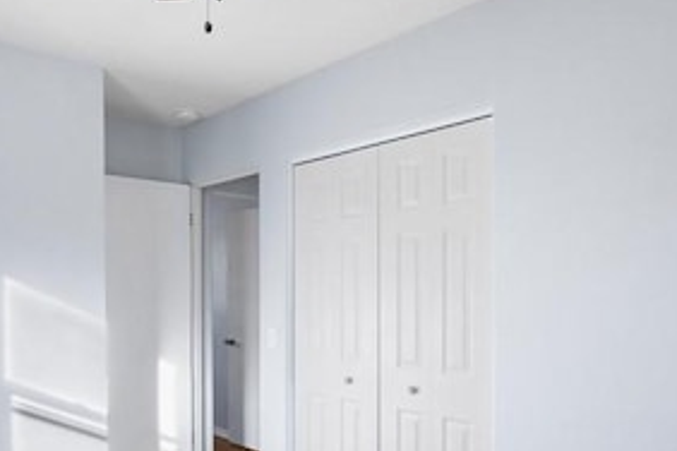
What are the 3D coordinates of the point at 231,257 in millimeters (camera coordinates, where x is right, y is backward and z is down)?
(-967, -5343, 309)

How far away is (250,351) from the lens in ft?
16.5

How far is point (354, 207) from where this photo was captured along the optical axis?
10.2 ft

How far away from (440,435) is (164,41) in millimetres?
2156

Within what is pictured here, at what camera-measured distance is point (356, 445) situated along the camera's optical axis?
3.00 metres

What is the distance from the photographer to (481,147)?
260 centimetres

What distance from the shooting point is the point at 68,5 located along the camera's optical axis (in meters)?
2.46

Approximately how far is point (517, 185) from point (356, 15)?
0.97 metres

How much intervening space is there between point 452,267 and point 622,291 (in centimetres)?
71

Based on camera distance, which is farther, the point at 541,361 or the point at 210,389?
the point at 210,389

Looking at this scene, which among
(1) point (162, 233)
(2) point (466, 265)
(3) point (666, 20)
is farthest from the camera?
(1) point (162, 233)

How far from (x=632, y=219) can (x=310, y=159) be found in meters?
1.66

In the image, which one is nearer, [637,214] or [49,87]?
[637,214]

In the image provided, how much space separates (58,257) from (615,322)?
2.41m

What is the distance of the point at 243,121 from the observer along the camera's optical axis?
3.78 m

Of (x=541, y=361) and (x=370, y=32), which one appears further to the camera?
(x=370, y=32)

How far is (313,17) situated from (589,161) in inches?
49.1

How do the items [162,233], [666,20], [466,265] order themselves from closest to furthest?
[666,20], [466,265], [162,233]

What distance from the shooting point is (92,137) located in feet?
10.0

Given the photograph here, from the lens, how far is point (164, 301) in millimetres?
3934

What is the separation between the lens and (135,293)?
12.5ft

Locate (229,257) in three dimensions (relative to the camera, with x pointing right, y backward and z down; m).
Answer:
(-0.99, -5.37, 0.31)

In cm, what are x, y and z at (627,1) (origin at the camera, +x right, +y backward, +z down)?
(93, -221, -72)
